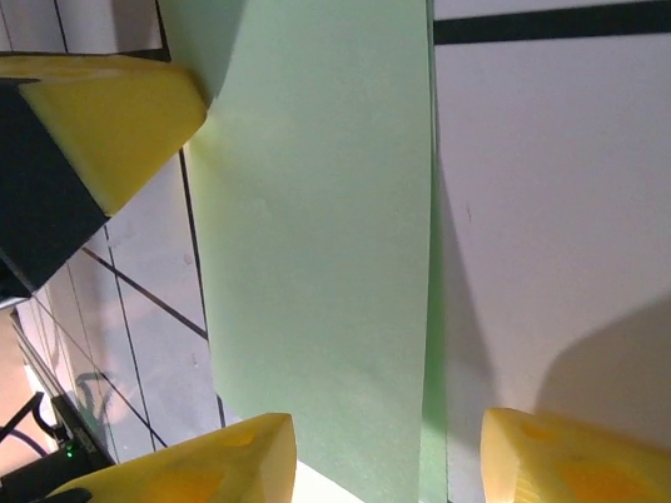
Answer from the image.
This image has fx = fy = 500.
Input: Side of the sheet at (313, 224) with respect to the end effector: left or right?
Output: left
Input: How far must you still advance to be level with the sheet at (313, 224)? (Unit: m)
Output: approximately 0.04m
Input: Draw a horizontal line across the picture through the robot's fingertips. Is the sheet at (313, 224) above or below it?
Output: above
